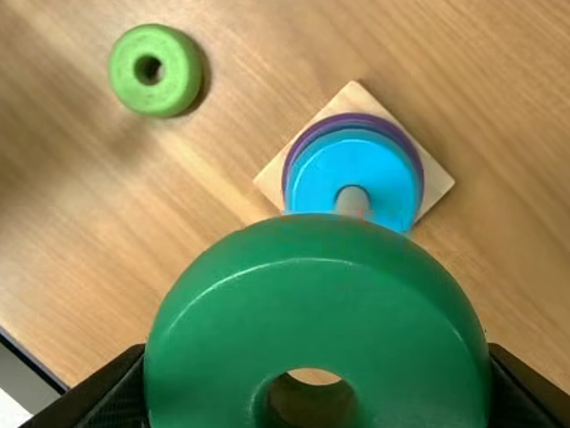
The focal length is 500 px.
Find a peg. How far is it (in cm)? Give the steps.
Position in the image: (350, 201)
Endpoints: (336, 197), (369, 205)
Size in pixels = sqrt((369 - 336)^2 + (205 - 197)^2) = 34 px
True size ≈ 1.5 cm
Distance from the camera = focal length * true size / size in pixels = 500 * 1.5 / 34 = 22.1 cm
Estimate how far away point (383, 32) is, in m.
0.288
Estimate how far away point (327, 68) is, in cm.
29.4
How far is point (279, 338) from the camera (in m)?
0.083
